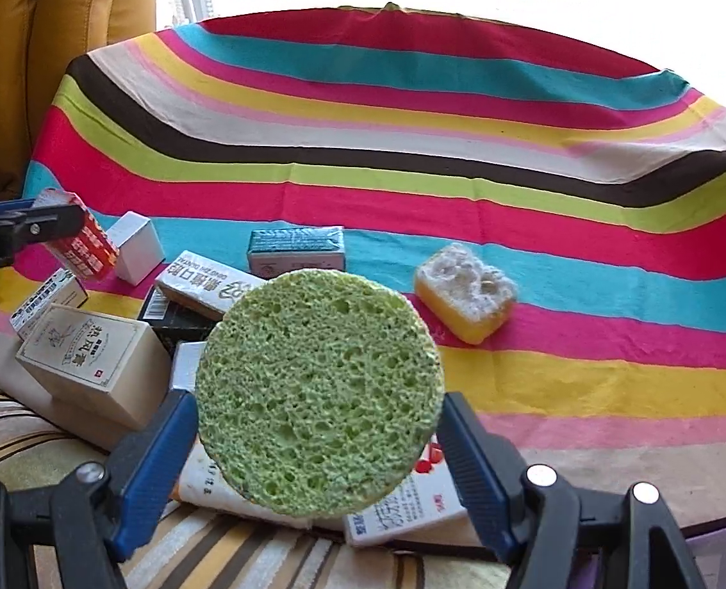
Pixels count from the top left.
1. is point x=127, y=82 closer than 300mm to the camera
no
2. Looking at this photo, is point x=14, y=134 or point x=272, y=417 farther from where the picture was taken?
point x=14, y=134
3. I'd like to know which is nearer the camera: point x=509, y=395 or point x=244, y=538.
point x=244, y=538
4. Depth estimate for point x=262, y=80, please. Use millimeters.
518mm
